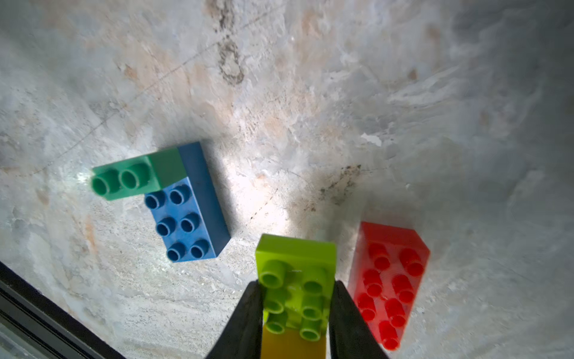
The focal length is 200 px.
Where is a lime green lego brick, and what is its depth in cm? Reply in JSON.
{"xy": [296, 263], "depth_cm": 8.3}
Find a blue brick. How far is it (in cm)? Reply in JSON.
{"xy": [184, 207], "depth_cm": 11.2}
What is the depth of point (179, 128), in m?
0.117
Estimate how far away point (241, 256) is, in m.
0.140
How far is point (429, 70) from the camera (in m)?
0.094
